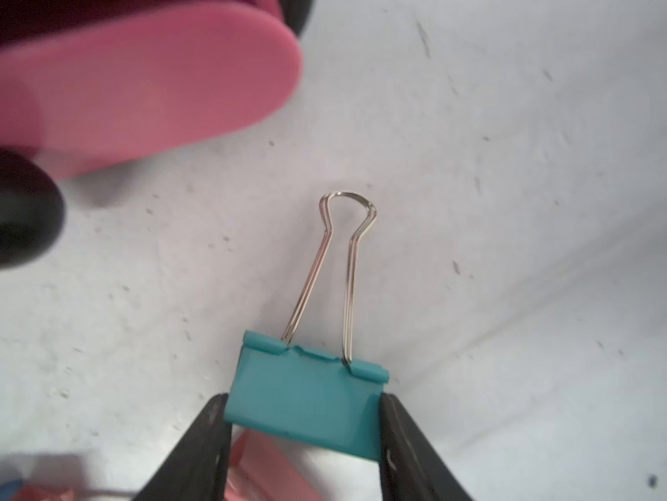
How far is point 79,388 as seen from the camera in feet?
0.303

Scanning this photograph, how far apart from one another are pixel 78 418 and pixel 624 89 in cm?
23.8

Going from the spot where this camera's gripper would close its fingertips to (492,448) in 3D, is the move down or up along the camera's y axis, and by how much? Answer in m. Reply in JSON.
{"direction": "down", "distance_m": 0.019}

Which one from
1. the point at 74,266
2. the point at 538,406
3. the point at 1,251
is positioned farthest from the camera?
the point at 538,406

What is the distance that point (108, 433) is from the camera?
0.094m

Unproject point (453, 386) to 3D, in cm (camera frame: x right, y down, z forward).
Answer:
(4.5, 4.8, 11.2)

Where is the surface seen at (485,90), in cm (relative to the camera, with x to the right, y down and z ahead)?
(5.8, -5.8, 11.5)

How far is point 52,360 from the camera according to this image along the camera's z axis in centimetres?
9.1

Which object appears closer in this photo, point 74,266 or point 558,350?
point 74,266

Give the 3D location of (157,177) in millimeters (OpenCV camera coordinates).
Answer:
(-65, -25, 97)

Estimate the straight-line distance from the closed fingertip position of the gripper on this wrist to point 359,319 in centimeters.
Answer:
3.5

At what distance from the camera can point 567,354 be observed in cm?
11.7

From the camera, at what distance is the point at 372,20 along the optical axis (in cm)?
11.0

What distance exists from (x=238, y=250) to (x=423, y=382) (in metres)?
0.084

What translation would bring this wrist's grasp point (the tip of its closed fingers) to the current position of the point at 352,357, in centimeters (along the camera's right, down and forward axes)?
(1.6, -1.3, 1.2)

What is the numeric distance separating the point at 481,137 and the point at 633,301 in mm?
83

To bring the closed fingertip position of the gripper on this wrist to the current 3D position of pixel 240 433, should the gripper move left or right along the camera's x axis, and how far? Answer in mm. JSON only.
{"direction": "left", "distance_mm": 23}

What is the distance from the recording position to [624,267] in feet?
0.398

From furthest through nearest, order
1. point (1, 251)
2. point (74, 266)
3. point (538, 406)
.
1. point (538, 406)
2. point (74, 266)
3. point (1, 251)

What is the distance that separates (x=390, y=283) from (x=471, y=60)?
0.086 meters

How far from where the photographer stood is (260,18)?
2.26 inches

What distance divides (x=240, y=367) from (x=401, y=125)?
0.098 metres

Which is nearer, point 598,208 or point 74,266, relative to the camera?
point 74,266

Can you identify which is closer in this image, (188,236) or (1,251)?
(1,251)

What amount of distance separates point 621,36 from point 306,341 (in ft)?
0.546

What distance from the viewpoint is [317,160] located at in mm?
106

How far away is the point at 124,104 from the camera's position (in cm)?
6.3
